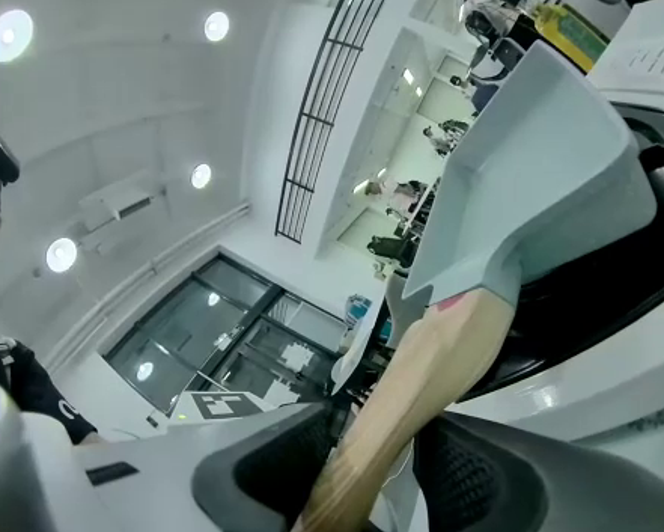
Question: Report the depth value at the spot at (405,169).
Answer: 24.0 ft

Question: Distance from camera: which is greater, the spot at (359,98) or the spot at (307,299)?
Answer: the spot at (307,299)

Question: In this picture, how far from the camera is the spot at (188,238)?
Answer: 16.5 ft

Question: In terms of distance to the camera, which is greater: the spot at (261,175) or the spot at (316,158)?
Answer: the spot at (261,175)

